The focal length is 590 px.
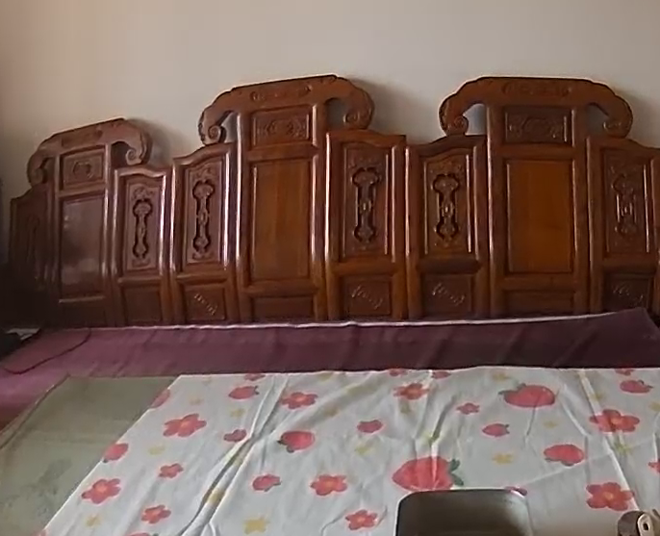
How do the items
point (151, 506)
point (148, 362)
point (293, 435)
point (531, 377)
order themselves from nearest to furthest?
point (151, 506)
point (293, 435)
point (531, 377)
point (148, 362)

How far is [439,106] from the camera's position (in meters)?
1.59

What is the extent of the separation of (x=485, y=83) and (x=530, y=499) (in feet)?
4.00

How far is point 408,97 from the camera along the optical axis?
160.3cm

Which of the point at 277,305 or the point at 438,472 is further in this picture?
the point at 277,305

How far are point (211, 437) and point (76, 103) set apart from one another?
150.4 cm

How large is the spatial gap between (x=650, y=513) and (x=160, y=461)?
607mm

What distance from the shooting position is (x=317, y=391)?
0.91 metres

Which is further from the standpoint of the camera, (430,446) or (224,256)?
(224,256)

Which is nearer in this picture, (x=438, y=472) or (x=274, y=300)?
(x=438, y=472)

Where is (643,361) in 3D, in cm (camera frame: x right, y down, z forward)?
(65.7, 18.6, 111.3)

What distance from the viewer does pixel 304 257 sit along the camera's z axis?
5.401ft

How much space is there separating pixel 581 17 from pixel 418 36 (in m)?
0.45

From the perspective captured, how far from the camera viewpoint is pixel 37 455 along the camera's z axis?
794mm

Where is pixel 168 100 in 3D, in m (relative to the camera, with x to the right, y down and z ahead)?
(-0.520, -0.529, 1.767)

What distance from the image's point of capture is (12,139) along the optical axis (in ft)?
6.35

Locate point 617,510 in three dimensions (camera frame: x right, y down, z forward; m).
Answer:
(0.293, 0.250, 0.524)

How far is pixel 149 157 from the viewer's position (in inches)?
70.58

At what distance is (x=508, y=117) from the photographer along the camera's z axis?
4.946ft

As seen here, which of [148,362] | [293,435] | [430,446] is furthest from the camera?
[148,362]

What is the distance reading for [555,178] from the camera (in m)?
1.48

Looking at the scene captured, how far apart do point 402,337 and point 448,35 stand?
0.84 meters

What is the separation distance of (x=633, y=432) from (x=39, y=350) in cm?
160.4
